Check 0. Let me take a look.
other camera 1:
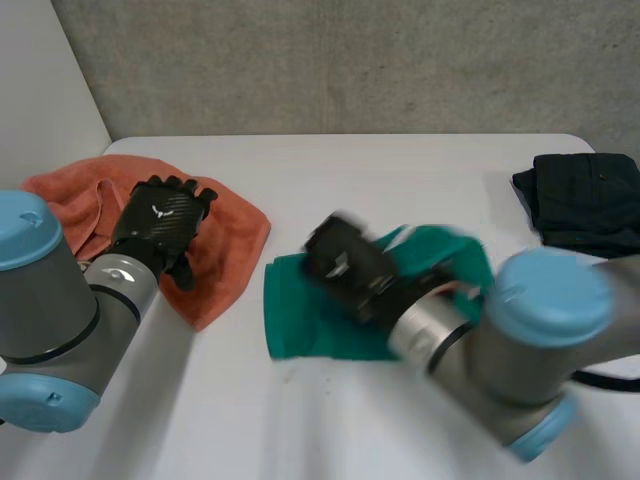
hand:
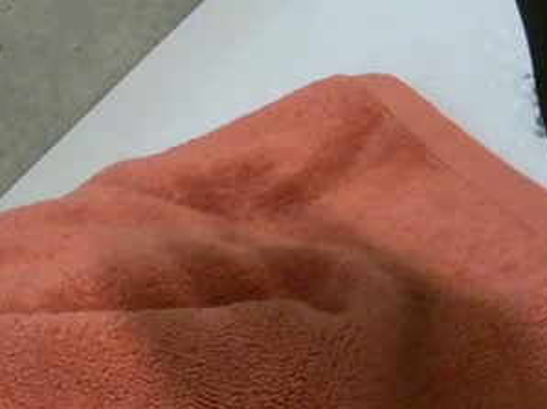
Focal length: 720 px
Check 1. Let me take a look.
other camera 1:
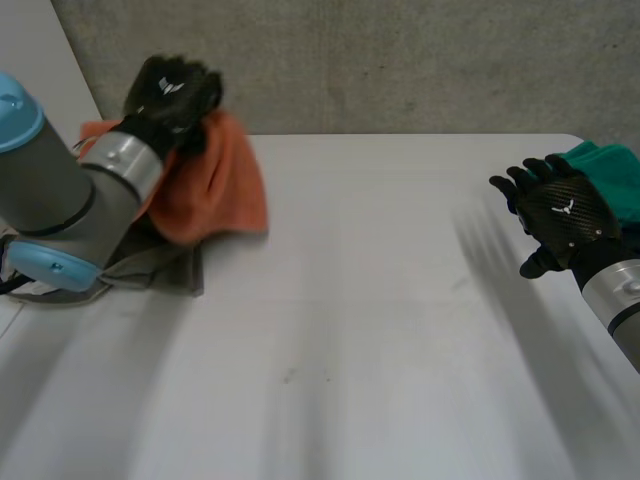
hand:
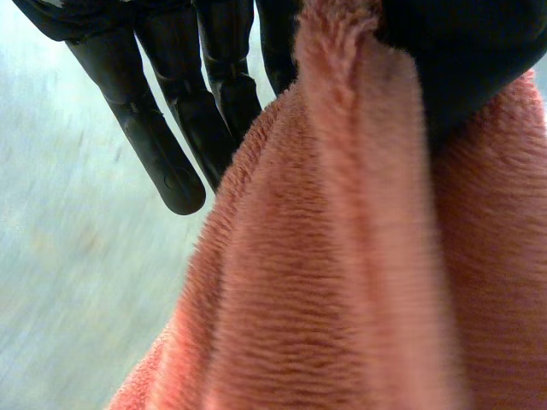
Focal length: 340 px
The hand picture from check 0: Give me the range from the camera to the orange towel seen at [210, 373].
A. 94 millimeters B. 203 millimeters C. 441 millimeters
B. 203 millimeters

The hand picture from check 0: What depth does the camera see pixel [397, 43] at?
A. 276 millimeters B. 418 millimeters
B. 418 millimeters

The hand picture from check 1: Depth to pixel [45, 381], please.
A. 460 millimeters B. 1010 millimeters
A. 460 millimeters

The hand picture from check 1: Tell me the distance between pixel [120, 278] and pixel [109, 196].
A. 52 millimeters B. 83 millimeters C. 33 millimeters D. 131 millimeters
D. 131 millimeters

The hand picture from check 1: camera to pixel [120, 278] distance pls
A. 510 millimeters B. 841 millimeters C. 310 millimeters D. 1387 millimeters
A. 510 millimeters

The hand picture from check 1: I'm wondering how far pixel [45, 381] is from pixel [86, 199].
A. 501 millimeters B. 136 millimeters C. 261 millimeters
C. 261 millimeters

